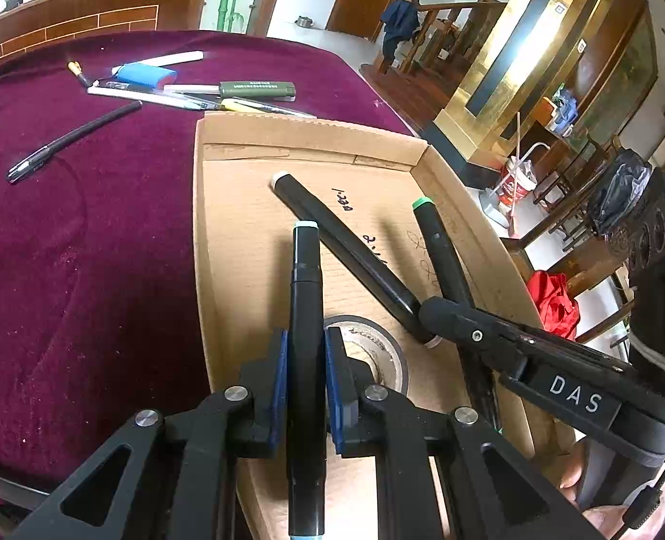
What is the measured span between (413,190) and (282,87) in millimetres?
170

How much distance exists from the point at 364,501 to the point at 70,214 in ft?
0.78

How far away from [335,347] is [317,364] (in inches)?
0.45

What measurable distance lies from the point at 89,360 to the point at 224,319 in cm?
7.6

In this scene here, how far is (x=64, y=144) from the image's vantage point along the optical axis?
149 millimetres

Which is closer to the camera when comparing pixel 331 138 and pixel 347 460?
pixel 347 460

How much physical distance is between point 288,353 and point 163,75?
0.972 ft

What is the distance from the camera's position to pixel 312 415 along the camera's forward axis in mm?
100

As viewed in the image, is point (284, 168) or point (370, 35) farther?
point (370, 35)

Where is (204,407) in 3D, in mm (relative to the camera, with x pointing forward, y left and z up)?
(70, 34, -39)

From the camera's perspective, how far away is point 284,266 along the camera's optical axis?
0.557ft

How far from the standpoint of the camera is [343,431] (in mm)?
71

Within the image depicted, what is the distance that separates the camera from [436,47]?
248.3 centimetres

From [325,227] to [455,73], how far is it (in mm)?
3294

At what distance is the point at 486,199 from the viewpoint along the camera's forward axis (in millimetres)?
1935

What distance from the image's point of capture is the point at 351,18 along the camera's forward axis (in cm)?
338.1

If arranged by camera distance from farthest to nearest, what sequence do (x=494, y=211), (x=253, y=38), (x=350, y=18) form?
(x=350, y=18) → (x=494, y=211) → (x=253, y=38)

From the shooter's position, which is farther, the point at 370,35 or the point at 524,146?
the point at 370,35

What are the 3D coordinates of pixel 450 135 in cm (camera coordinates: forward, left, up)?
(184.6, -86.4, 94.0)

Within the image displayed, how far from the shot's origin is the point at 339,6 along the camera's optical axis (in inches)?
124.46

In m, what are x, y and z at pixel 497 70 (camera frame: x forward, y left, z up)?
(1.356, -1.097, 1.237)

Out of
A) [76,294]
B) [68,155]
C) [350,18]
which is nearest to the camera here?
[76,294]

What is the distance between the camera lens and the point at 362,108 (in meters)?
0.33
